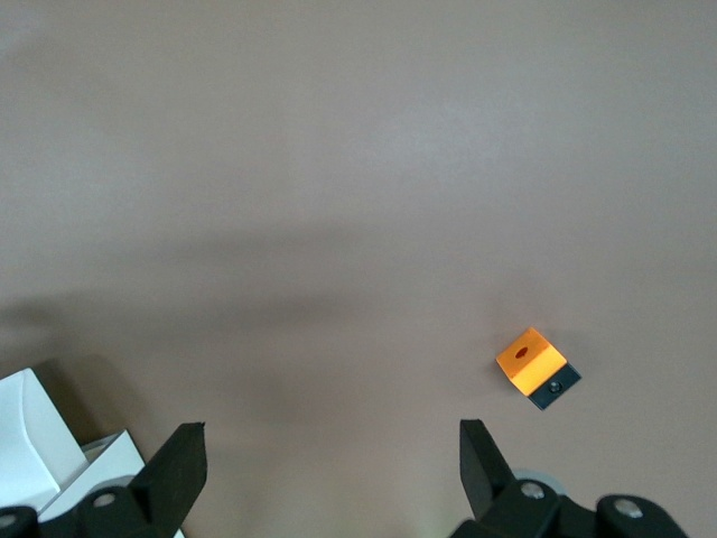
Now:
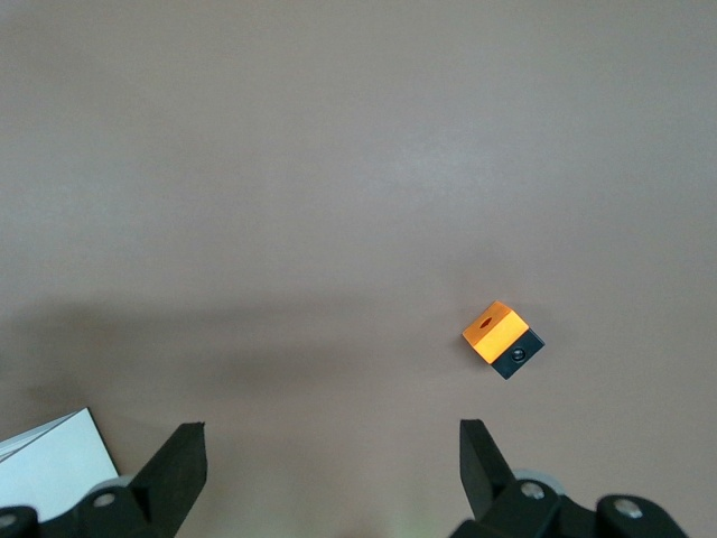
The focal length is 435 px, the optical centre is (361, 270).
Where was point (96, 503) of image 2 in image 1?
on the gripper
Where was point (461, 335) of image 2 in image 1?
[494, 361]
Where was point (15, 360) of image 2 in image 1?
[55, 383]
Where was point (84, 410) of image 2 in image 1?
[124, 433]
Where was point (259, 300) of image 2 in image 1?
[293, 327]
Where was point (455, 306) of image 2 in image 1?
[489, 333]
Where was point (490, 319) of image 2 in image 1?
[525, 350]
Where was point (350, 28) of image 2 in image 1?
[386, 48]
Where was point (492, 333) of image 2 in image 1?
[529, 367]
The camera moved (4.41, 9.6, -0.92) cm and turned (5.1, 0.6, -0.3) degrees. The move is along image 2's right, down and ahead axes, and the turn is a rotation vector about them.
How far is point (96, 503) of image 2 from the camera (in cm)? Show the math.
Match in image 1: it moves with the camera, so can't triangulate
Depth ≈ 10.3 cm
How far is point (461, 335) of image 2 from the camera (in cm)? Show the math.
Match in image 1: (494, 361)
Lens distortion: small
With the camera's turn undone = (494, 361) rotated by (-5.1, -0.6, 0.3) degrees = (491, 403)
Parallax in y = 403 - 335 = 68 px
Pixels from centre = 403 - 270 = 133 px
Depth = (focal length * move down - pixels from centre * move ahead) / parallax = (435 * 9.6 - 133 * (-0.92)) / 68 = (4176 - (-122.36)) / 68 = 4298.36 / 68 = 63.2 cm
